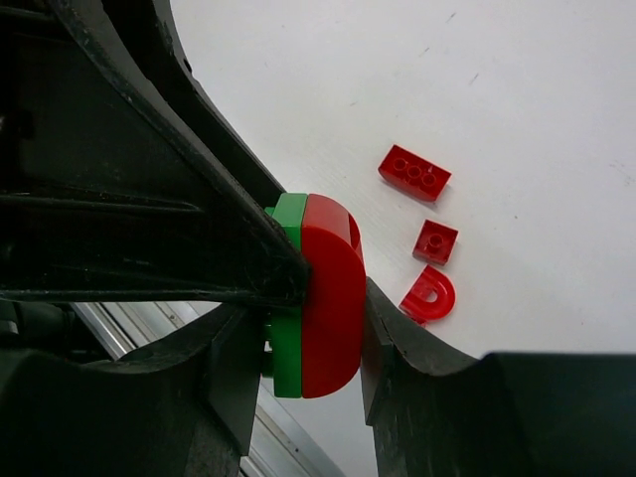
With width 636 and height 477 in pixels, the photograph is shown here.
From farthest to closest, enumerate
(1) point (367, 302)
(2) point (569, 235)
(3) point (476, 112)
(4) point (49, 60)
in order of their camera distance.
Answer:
1. (3) point (476, 112)
2. (2) point (569, 235)
3. (1) point (367, 302)
4. (4) point (49, 60)

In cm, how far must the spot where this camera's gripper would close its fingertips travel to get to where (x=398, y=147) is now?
26.7

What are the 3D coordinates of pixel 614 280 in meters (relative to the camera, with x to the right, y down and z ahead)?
(0.261, 0.041, 0.349)

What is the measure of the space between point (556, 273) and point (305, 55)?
353 millimetres

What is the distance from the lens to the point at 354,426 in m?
0.34

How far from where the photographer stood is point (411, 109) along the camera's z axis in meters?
0.42

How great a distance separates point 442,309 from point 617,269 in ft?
0.55

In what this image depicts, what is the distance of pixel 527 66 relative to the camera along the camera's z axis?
0.42m

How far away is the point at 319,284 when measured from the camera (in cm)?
11.5

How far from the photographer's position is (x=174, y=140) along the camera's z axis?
0.09 m

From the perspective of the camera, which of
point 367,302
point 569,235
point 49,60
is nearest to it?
point 49,60

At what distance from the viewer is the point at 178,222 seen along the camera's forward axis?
3.82 inches

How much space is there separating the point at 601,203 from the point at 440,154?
0.16 metres

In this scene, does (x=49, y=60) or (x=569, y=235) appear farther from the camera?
(x=569, y=235)

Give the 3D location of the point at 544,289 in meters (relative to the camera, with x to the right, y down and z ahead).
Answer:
(0.198, 0.049, 0.353)

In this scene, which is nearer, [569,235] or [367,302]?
[367,302]

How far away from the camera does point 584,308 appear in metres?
0.34

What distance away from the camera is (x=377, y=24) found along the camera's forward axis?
454 millimetres

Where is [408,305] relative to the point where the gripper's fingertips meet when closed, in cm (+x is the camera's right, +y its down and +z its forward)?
(7.9, 4.4, 20.1)

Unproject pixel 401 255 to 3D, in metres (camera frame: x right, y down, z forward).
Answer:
(0.072, 0.019, 0.375)

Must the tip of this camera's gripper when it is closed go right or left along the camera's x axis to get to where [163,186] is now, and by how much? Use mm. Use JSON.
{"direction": "left", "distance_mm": 34}

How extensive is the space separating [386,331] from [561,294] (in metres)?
0.33

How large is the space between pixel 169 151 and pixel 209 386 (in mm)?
54

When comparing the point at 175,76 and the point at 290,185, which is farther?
the point at 290,185

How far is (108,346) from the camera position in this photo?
381 mm

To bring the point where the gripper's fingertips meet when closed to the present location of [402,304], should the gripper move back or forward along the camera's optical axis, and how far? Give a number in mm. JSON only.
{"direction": "forward", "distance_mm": 205}

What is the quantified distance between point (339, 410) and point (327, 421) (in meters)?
0.01
